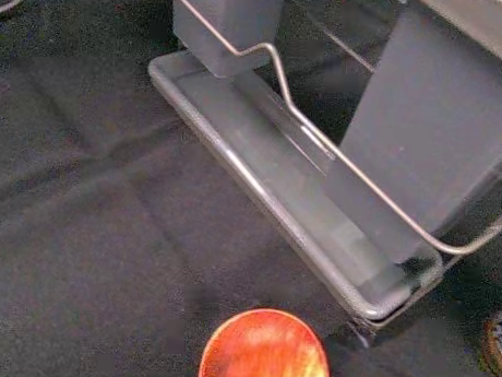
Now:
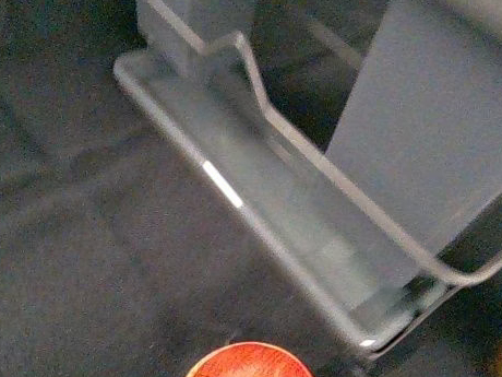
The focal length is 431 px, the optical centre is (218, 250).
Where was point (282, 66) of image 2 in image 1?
[300, 68]
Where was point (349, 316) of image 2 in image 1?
[356, 289]
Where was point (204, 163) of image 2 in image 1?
[229, 154]
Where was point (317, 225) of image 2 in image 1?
[329, 211]
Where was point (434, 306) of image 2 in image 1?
[431, 284]
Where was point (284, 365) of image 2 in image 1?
[295, 330]
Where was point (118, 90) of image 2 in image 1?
[151, 87]
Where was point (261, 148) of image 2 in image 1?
[280, 141]
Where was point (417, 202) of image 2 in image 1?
[418, 187]
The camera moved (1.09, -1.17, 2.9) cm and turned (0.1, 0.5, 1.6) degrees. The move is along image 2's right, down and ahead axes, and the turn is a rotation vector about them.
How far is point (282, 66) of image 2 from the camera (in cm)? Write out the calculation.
In image 1: (300, 68)
Lens distortion: small
Without the rotation = (300, 68) rotated by (-0.1, -0.5, -1.6) degrees = (291, 67)
Disparity in x = 291 - 282 = 9 px, too small to triangulate
Depth by eye ≈ 32.2 cm
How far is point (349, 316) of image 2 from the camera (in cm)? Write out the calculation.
In image 1: (356, 289)
Lens distortion: small
Without the rotation = (356, 289) rotated by (-0.1, -0.5, -1.6) degrees = (353, 286)
Disparity in y = 286 - 316 = -30 px
Pixels from centre = 286 - 250 = 36 px
Depth = (focal length · move down - pixels from centre · move ahead) / disparity = (431 · (-1.17) - 36 · 2.9) / (-30) = (-504.27 - 104.4) / (-30) = -608.67 / (-30) = 20.3 cm
